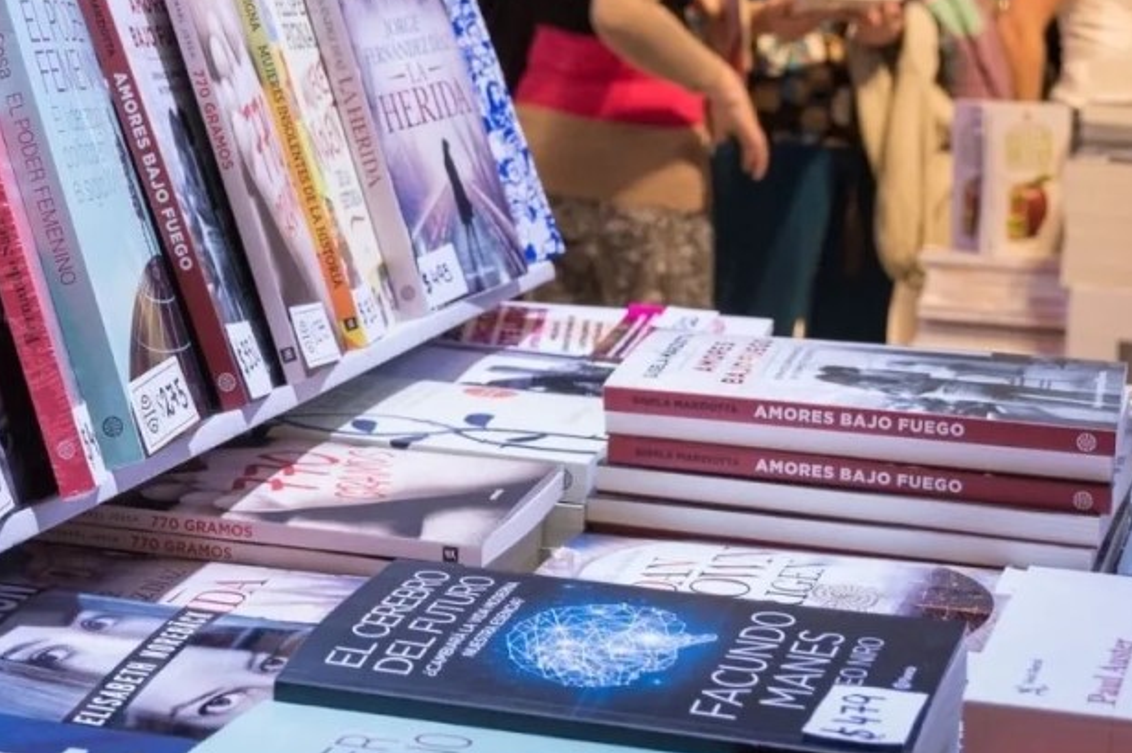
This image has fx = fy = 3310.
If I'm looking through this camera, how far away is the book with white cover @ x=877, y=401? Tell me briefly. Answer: Estimated at 1.42m.
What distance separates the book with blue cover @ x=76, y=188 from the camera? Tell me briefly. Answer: The book with blue cover @ x=76, y=188 sits about 1.25m away.
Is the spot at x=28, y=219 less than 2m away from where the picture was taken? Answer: Yes.
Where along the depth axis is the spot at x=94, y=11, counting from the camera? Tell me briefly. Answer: It's 1.32m away.
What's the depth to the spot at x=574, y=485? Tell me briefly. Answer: The depth is 1.44m.
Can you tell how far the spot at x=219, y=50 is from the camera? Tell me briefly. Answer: Roughly 1.39m.
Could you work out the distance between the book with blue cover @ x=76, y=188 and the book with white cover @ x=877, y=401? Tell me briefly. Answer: Best guess: 0.39m.
